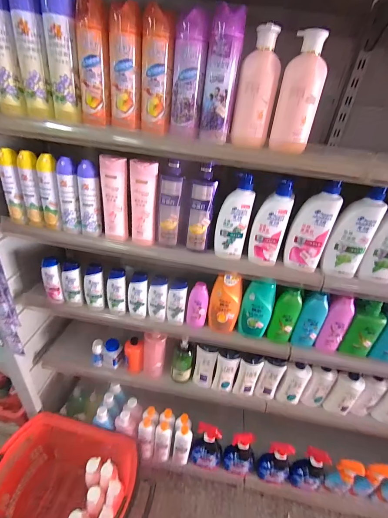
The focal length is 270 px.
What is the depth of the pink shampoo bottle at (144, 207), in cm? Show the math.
Opposite edges: (144, 161), (144, 244)
True size ≈ 21.3 cm
Apparent size = 244 - 161 = 83 px
Depth = focal length · true size / apparent size = 270 · 21.3 / 83 = 69.3 cm
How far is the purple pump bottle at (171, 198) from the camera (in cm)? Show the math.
Opposite edges: (174, 160), (164, 245)
True size ≈ 21.9 cm
Apparent size = √((174 - 164)² + (245 - 160)²) = 86 px
Depth = focal length · true size / apparent size = 270 · 21.9 / 86 = 68.8 cm
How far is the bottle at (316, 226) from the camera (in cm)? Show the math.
Opposite edges: (333, 181), (297, 269)
True size ≈ 23.3 cm
Apparent size = √((333 - 297)² + (269 - 181)²) = 95 px
Depth = focal length · true size / apparent size = 270 · 23.3 / 95 = 66.2 cm
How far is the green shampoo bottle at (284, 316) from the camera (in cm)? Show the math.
Opposite edges: (295, 288), (276, 343)
True size ≈ 17.2 cm
Apparent size = √((295 - 276)² + (343 - 288)²) = 58 px
Depth = focal length · true size / apparent size = 270 · 17.2 / 58 = 80.1 cm
